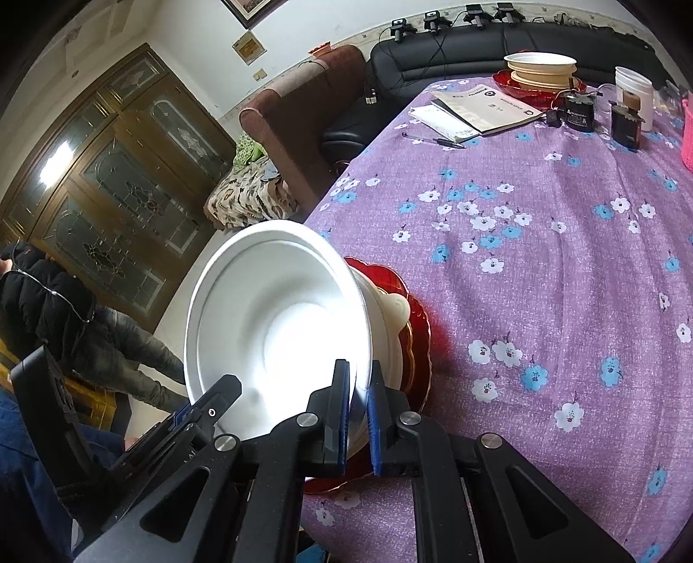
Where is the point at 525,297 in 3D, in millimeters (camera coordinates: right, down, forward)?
(146, -1, 193)

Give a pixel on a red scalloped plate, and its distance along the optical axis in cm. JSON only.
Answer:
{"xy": [418, 333], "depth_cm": 17.9}

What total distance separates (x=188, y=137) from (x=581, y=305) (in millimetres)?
3441

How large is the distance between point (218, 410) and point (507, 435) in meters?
0.20

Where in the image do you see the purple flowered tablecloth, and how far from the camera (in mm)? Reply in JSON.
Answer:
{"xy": [541, 281], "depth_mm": 192}

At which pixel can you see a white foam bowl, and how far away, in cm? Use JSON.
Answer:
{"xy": [281, 312], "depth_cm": 19.2}

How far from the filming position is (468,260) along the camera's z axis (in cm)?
23.7

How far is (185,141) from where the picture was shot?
2.19 metres

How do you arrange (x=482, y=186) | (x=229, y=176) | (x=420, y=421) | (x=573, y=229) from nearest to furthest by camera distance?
(x=420, y=421)
(x=573, y=229)
(x=482, y=186)
(x=229, y=176)

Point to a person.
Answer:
[65,312]

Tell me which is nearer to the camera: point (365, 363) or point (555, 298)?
point (365, 363)

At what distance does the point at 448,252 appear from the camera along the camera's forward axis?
249 mm

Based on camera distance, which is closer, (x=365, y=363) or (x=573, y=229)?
(x=365, y=363)

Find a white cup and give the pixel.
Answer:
[647, 102]

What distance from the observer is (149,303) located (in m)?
2.31

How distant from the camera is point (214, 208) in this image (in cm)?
215.2

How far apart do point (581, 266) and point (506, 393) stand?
13.6cm

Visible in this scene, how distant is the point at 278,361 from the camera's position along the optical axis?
18.8 centimetres

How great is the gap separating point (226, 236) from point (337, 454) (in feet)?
9.23

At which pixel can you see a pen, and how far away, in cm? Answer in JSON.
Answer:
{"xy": [435, 140], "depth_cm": 36.2}

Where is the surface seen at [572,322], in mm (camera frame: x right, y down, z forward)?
(177, 20, 161)

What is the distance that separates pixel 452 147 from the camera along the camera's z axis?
13.34 inches

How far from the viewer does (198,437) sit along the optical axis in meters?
0.10
